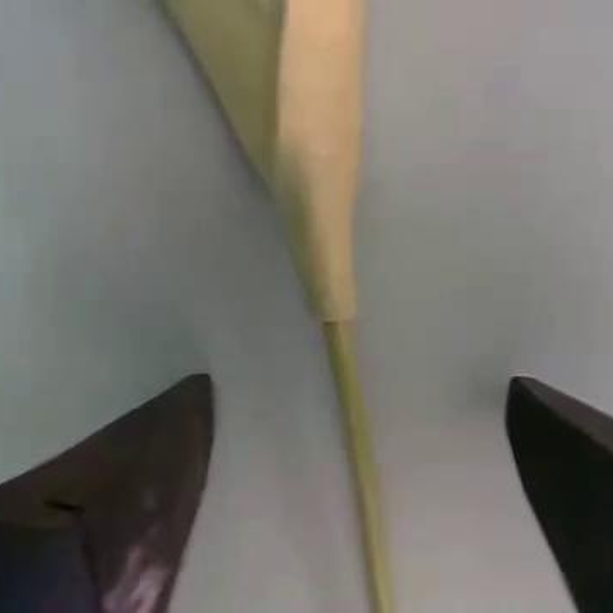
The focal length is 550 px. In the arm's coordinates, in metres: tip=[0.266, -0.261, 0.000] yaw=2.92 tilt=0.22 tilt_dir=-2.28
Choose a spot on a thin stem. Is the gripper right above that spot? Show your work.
Thin stem: at (344, 392)
Spot straight below the gripper: (362, 397)
Error right in the picture ≈ -0.003 m
Error up in the picture ≈ 0.001 m
Picture right, in the arm's axes = (cos(yaw), sin(yaw)) = (cos(2.92), sin(2.92)) = (-0.976, 0.220)
Picture up, in the arm's axes = (-sin(yaw), cos(yaw)) = (-0.220, -0.976)
Move = error right × picture right + error up × picture up = -0.003 × (-0.976, 0.220) + 0.001 × (-0.220, -0.976) = (0.003, -0.002) m
Target = tip + move = (0.266, -0.261) + (0.003, -0.002) = (0.269, -0.263) m
Length of the move = √(0.003² + (-0.002)²) = 0.004 m
Lined up (within 0.02 m)? 0.004 < 0.02, so yes
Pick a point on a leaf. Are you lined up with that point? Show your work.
Leaf: at (312, 154)
Spot straight below the gripper: (362, 397)
Error right in the picture ≈ -0.012 m
Error up in the picture ≈ 0.048 m
Picture right, in the arm's axes = (cos(yaw), sin(yaw)) = (cos(2.92), sin(2.92)) = (-0.976, 0.220)
Picture up, in the arm's axes = (-sin(yaw), cos(yaw)) = (-0.220, -0.976)
Move = error right × picture right + error up × picture up = -0.012 × (-0.976, 0.220) + 0.048 × (-0.220, -0.976) = (0.001, -0.049) m
Target = tip + move = (0.266, -0.261) + (0.001, -0.049) = (0.267, -0.310) m
Length of the move = √(0.001² + (-0.049)²) = 0.049 m
Lined up (within 0.02 m)? 0.049 ≥ 0.02, so no
